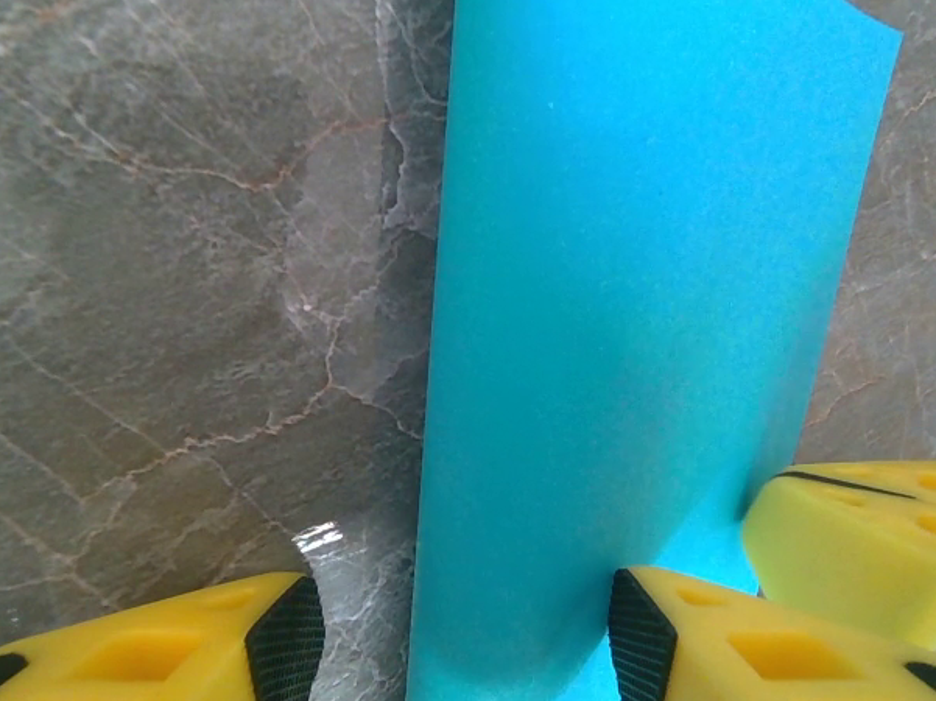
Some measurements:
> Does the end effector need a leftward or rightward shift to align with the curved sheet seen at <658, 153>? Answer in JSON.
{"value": "right"}
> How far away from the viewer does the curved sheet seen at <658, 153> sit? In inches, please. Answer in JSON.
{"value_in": 3.5}
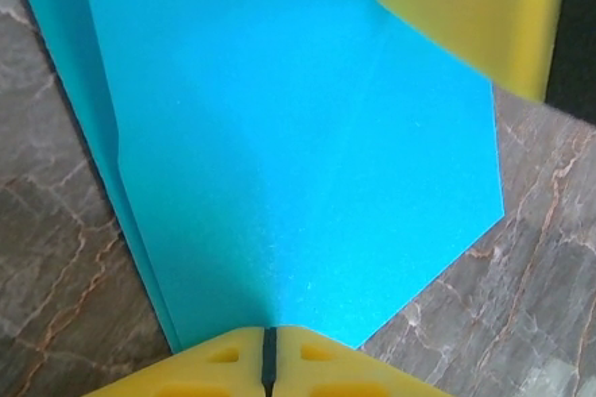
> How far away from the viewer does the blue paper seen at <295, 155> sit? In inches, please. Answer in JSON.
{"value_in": 3.6}
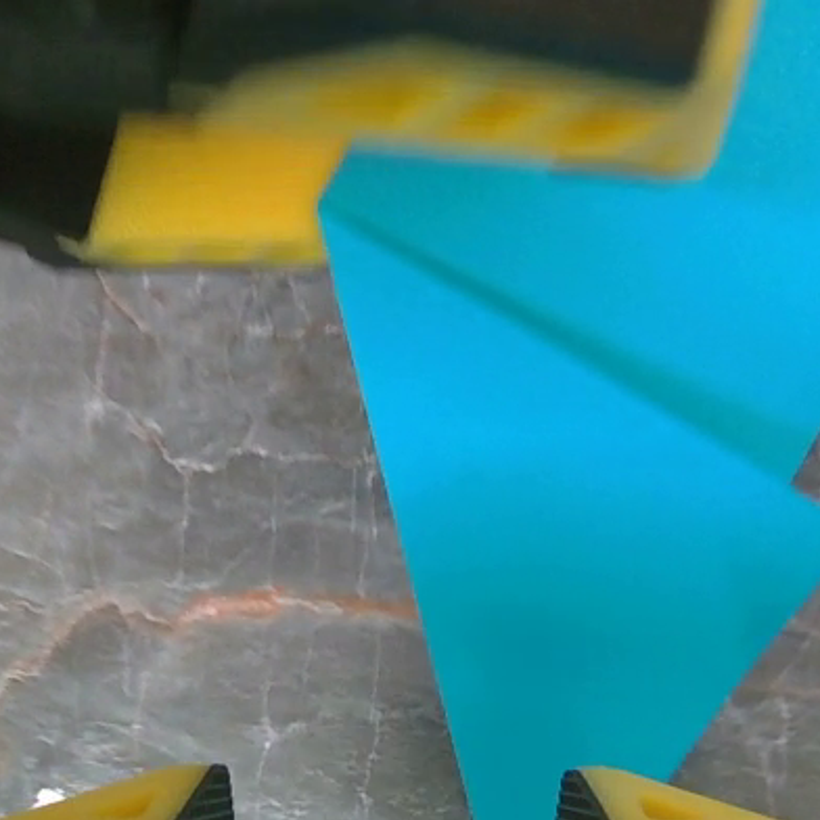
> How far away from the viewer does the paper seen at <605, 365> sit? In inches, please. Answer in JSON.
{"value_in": 5.8}
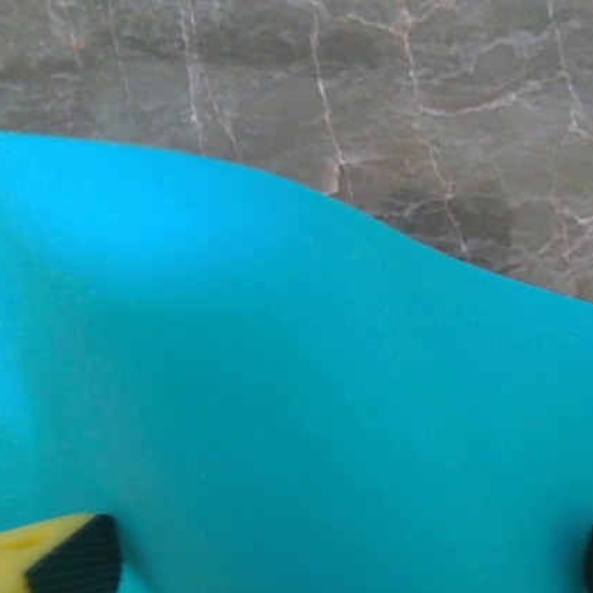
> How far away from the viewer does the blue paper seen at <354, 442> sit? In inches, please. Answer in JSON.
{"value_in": 3.6}
